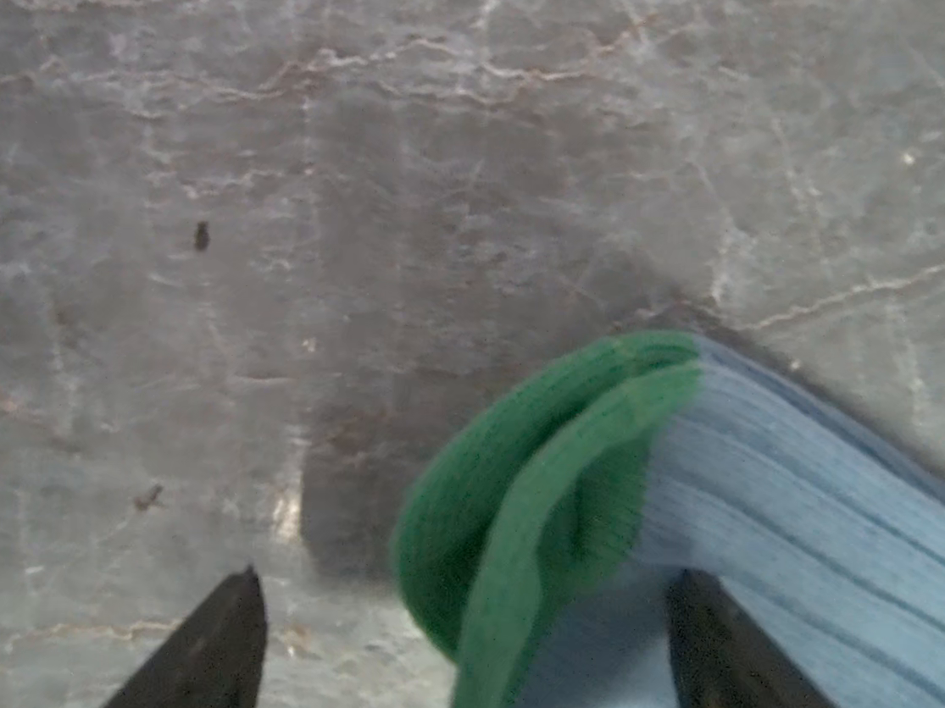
Checking alignment with the matching sock: does the arm go left or right? Answer in a sentence. -> In this image, the matching sock sits on the gripper's right.
How far in front of the end effector tip, along its axis, is the matching sock? Answer in a sentence. -> The approach depth from the fingertips to the matching sock is about 0.7 inches.
Which direction along the image's vertical axis must the gripper shift to point at the matching sock? Answer in a sentence. -> To point straight at the matching sock, the robot's hand shifts in its camera picture up.
